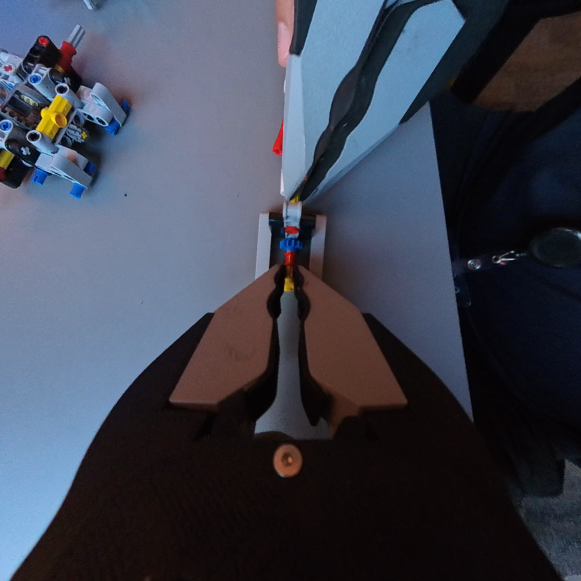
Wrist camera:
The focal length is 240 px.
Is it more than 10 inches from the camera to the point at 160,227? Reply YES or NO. NO
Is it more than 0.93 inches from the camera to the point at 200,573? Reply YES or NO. YES
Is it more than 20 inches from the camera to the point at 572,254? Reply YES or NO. NO
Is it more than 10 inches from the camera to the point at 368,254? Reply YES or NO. NO
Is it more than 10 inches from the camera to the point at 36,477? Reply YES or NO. NO
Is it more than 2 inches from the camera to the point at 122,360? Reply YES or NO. YES
